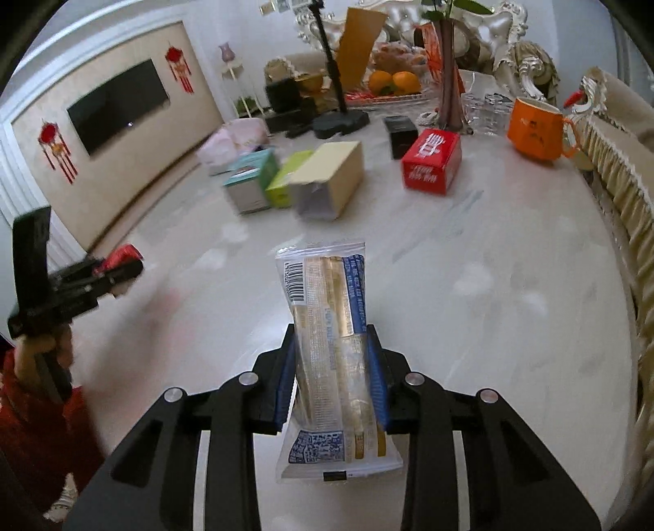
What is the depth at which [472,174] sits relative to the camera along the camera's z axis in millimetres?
245

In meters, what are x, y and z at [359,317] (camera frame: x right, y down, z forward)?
(0.013, 0.022, 0.111)

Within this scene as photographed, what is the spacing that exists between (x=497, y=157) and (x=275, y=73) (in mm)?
1509

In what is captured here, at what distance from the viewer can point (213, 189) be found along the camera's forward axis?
0.381m

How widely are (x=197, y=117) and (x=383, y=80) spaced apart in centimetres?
327.4

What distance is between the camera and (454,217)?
20.7cm

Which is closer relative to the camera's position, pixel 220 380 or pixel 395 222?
pixel 220 380

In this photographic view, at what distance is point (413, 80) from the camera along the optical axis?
422mm

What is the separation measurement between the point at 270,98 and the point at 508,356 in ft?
2.014

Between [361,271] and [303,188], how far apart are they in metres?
0.128

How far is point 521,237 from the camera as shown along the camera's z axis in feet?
0.567

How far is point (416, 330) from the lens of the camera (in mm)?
150

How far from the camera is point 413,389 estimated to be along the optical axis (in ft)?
0.230

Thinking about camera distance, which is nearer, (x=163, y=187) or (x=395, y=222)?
(x=395, y=222)

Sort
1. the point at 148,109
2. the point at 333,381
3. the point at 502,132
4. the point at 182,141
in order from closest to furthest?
the point at 333,381
the point at 502,132
the point at 148,109
the point at 182,141

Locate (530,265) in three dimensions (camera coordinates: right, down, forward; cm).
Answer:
(15.9, -0.2, 15.3)

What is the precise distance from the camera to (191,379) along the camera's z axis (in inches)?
6.30

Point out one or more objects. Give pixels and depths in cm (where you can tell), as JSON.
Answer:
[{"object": "fruit tray", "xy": [392, 88], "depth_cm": 45.9}, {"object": "red wrapper", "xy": [120, 255], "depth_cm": 18.1}, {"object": "long clear snack wrapper", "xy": [327, 347]}, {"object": "red box", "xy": [431, 161], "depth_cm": 21.4}, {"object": "orange mug", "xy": [535, 130]}]
